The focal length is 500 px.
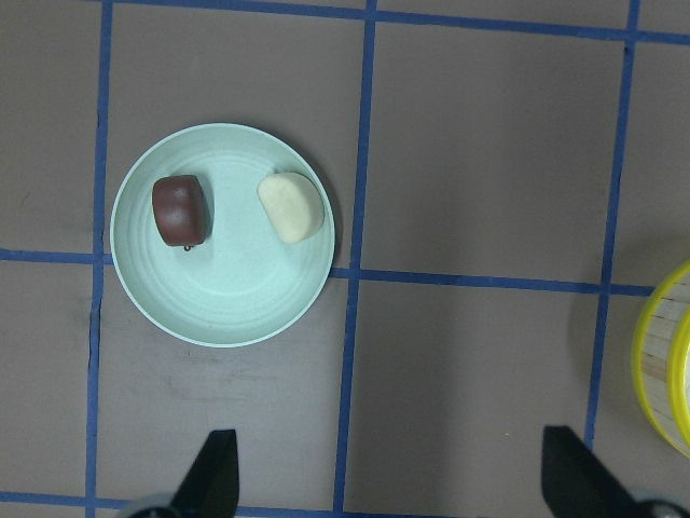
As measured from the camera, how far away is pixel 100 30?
46.1cm

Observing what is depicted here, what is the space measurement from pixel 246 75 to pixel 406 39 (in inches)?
6.05

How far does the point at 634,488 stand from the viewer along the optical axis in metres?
0.496

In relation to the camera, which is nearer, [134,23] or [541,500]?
[134,23]

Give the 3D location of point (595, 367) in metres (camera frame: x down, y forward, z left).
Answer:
(0.107, 0.487, -0.241)

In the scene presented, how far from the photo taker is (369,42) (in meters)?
0.466

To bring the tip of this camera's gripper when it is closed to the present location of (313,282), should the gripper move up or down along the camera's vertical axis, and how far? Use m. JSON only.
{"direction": "up", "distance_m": 0.036}

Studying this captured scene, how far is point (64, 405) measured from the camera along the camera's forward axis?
0.482m

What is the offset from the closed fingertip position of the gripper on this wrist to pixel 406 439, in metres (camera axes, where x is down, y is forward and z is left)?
(0.120, 0.329, -0.044)

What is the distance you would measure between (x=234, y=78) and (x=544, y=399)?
0.429m

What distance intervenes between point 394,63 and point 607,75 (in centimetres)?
20.3

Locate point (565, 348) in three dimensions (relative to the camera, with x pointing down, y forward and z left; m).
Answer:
(0.088, 0.486, -0.210)

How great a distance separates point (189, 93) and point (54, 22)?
0.140 meters

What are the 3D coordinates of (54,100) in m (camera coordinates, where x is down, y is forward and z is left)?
(-0.147, 0.464, 0.276)

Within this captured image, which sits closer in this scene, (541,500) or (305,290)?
(305,290)

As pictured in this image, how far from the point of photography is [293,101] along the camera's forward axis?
0.468m

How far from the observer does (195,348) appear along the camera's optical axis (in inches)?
18.91

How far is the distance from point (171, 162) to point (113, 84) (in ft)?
0.305

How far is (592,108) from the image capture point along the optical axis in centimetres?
47.3

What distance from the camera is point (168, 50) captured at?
18.22 inches

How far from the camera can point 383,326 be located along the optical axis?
1.582 feet

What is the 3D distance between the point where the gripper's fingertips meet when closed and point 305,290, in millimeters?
307

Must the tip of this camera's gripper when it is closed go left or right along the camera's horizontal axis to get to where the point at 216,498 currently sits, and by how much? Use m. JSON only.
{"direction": "left", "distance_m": 0.045}

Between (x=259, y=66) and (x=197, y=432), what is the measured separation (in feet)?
1.164
